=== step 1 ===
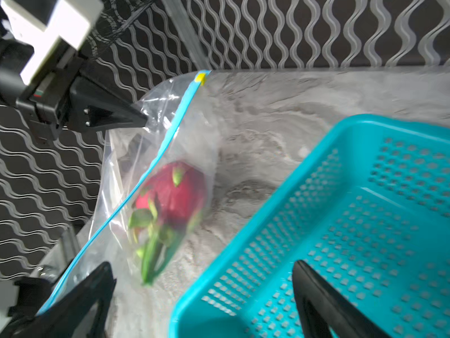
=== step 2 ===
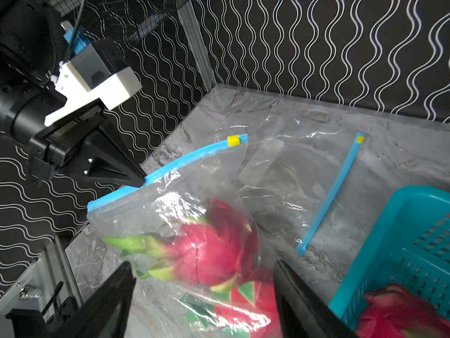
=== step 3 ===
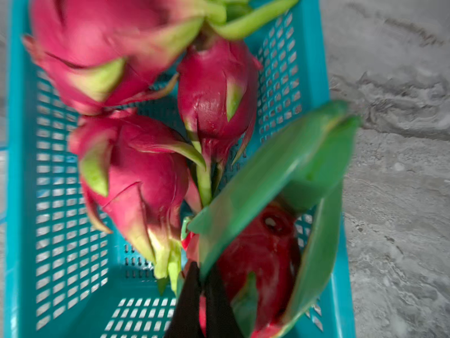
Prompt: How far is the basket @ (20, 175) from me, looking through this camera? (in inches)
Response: 5.5

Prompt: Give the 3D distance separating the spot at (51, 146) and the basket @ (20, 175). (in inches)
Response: 1.4

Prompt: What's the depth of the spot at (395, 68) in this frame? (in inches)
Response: 11.0

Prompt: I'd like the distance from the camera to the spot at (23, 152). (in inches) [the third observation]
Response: 5.7

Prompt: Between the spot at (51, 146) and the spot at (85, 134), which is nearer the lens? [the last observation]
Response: spot at (85, 134)

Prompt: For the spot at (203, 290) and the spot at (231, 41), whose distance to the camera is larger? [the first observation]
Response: spot at (231, 41)

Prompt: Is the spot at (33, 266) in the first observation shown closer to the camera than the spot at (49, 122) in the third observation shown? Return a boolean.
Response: false

